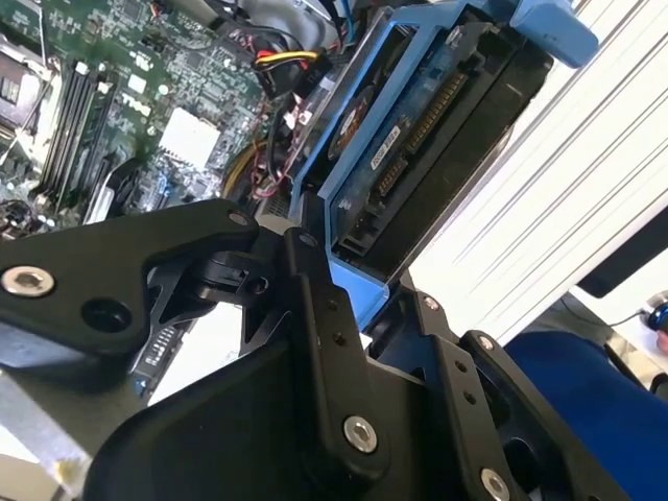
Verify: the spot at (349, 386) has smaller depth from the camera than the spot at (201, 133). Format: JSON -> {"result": true}
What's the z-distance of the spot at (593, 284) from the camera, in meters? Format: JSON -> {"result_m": 0.610}
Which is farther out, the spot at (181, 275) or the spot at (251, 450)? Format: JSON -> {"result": "spot at (181, 275)"}
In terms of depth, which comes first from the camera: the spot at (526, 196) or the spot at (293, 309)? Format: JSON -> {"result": "spot at (293, 309)"}
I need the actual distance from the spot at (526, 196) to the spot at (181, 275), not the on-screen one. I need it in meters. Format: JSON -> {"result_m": 0.416}
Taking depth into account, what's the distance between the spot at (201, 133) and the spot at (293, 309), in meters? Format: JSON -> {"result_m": 0.337}
